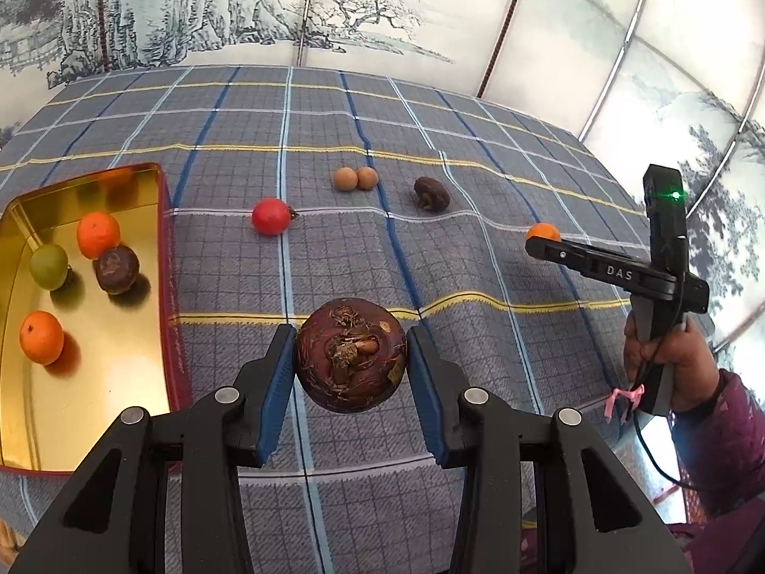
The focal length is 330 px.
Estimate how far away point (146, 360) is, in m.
0.181
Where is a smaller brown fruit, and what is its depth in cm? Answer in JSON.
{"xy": [367, 177], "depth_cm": 33.0}
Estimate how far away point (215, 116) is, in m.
0.400
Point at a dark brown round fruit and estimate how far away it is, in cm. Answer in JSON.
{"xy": [349, 357], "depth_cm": 10.3}
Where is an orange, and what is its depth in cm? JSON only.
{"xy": [97, 232], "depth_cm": 20.0}
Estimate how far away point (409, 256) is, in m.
0.284
